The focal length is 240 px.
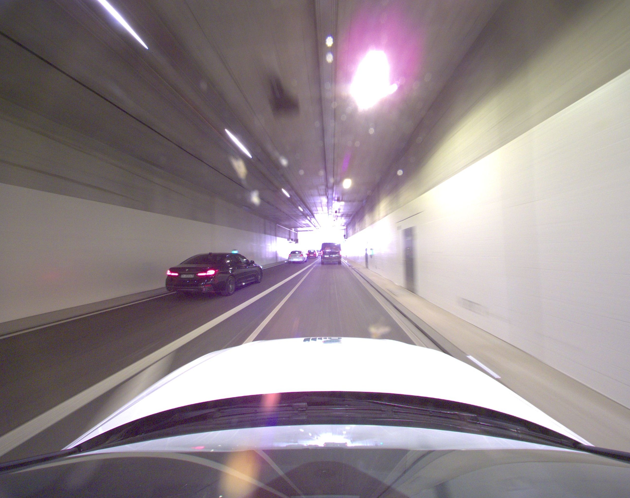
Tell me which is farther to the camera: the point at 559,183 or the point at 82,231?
the point at 82,231

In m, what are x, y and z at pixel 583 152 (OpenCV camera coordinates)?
(2.74, -0.98, 2.45)

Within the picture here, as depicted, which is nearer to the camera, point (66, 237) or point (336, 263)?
point (66, 237)

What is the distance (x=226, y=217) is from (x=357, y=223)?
40.4 ft

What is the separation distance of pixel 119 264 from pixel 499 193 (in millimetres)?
10454

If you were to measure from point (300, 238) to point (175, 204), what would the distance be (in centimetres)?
3698

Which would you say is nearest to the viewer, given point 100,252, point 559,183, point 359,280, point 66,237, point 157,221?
point 559,183

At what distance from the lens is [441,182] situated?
562 cm

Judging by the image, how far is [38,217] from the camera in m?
5.78

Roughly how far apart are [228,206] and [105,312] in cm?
1069

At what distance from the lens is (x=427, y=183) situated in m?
6.47

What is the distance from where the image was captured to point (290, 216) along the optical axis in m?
25.0

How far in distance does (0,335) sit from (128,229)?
4.34 metres

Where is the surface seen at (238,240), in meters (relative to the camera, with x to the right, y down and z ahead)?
(-5.94, -0.53, 17.36)

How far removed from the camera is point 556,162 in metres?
2.75

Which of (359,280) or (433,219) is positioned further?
(359,280)

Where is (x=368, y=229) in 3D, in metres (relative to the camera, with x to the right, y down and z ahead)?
(3.47, -1.24, 16.55)

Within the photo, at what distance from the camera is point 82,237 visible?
266 inches

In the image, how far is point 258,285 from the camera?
34.9 feet

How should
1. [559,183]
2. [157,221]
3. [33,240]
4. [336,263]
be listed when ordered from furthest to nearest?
[336,263], [157,221], [33,240], [559,183]

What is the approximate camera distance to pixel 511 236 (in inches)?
140

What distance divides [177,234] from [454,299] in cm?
1111

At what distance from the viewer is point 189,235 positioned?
11672 millimetres
